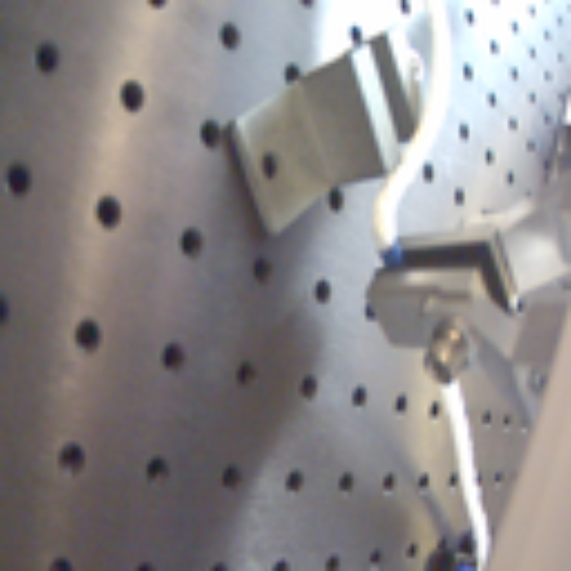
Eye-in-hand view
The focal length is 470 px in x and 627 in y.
Input: Find the distance between the point at (506, 109) and the camera. Give it in millimeters.
Output: 233
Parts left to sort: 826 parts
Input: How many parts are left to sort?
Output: 826 parts
Input: I want the one farther from the camera, the point at (194, 207) or the point at (421, 510).
Output: point at (421, 510)
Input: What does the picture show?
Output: A grey metal bracket rests on a metal surface full of holes, beside a grey metal fixture with white tubing or cable attached.
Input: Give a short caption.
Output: Metal bracket on a perforated metal surface
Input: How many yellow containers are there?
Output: None
Input: Say the depth of the point at (51, 243). Give it in millimeters.
Output: 105
Input: The grey bracket seen at (323, 136) is how far from the camera? Give it in millimeters.
Output: 147
